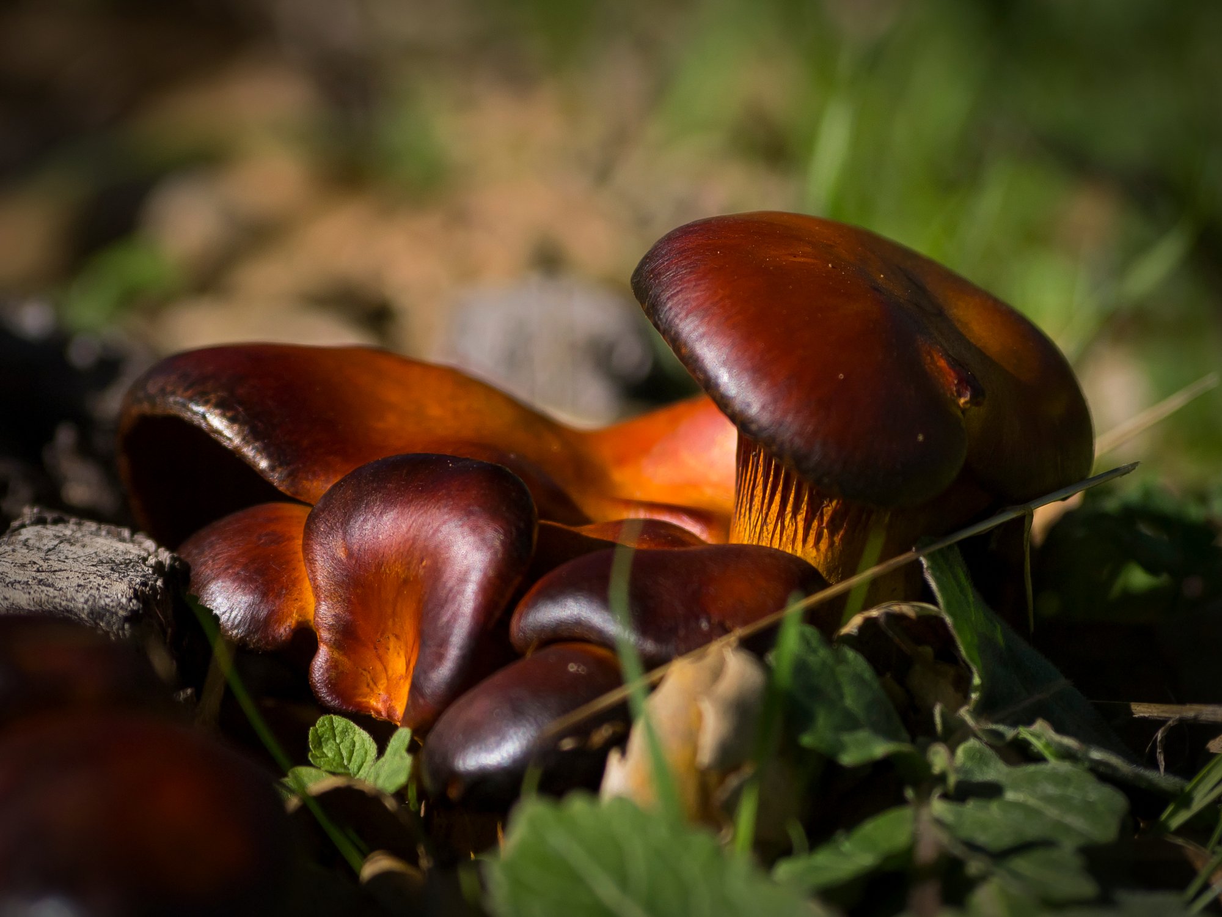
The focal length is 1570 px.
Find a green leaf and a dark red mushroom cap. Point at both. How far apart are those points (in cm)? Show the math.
Green leaf: at (1009, 664), depth ~ 24.0 cm
Dark red mushroom cap: at (387, 412), depth ~ 27.3 cm
Difference across the image ~ 10.7 cm
Depth difference = 27.3 - 24.0 = 3.3 cm
Straight-line distance = sqrt(difference across the image**2 + depth difference**2) = sqrt(10.7**2 + 3.3**2) = 11.2 cm
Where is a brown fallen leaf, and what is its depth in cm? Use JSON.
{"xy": [694, 732], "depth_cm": 20.8}
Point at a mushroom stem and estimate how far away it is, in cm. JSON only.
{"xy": [812, 521], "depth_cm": 24.9}
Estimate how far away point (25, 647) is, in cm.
20.5
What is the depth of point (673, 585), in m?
0.223
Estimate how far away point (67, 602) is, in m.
0.233
